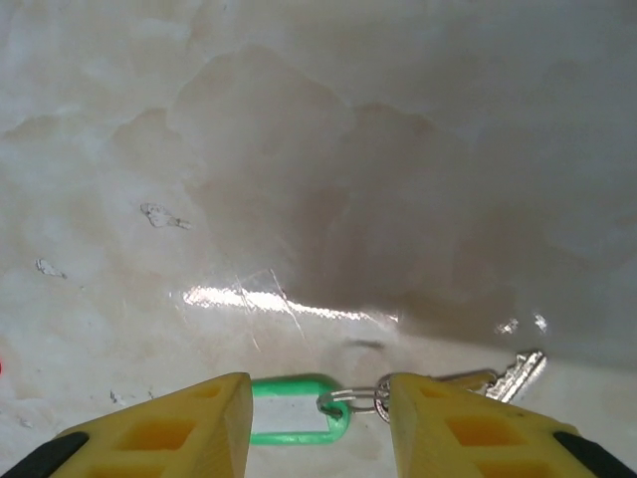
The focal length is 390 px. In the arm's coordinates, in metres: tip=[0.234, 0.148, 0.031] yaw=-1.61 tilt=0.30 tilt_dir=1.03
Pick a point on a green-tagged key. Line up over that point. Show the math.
Green-tagged key: at (296, 410)
Spot straight below the gripper: (341, 340)
Gap right in the image: about -0.015 m
Gap up in the image: about -0.029 m
Image right, in the arm's axes = (cos(yaw), sin(yaw)) = (cos(-1.61), sin(-1.61)) = (-0.039, -0.999)
Image up, in the arm's axes = (-sin(yaw), cos(yaw)) = (0.999, -0.039)
Move = gap right * image right + gap up * image up = -0.015 * (-0.039, -0.999) + (-0.029) * (0.999, -0.039) = (-0.028, 0.016) m
Target = tip + move = (0.234, 0.148) + (-0.028, 0.016) = (0.206, 0.164) m
Distance to move = sqrt((-0.028)^2 + 0.016^2) = 0.032 m
Lined up to begin with (within 0.02 m)? 0.032 >= 0.02, so no
